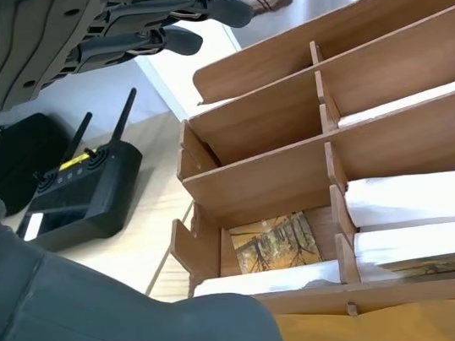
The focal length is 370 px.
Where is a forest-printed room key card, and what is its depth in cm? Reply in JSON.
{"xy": [272, 242], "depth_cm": 23.8}
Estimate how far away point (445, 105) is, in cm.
17.6
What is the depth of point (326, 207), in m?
0.232
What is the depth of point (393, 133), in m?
0.190
